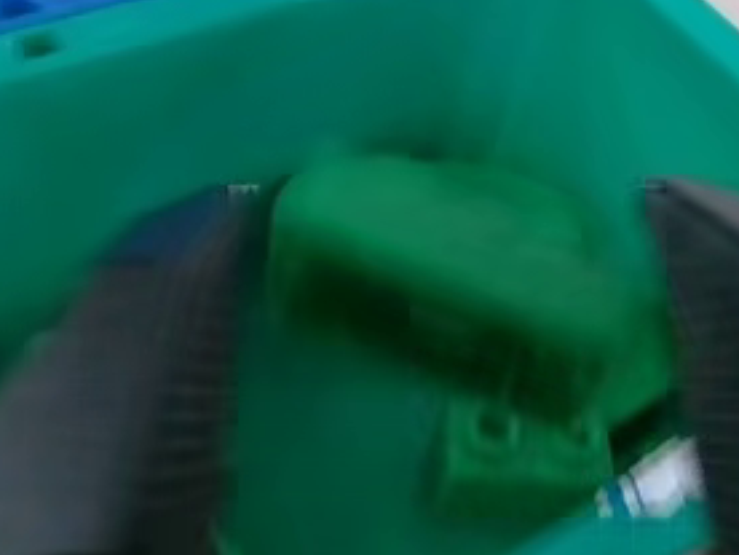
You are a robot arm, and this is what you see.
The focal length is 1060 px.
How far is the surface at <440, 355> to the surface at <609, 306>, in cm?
around 3.8 cm
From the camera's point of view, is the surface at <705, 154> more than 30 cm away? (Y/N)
N
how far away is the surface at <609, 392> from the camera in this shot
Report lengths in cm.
around 21.8 cm
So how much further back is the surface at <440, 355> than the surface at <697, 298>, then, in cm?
around 14.3 cm
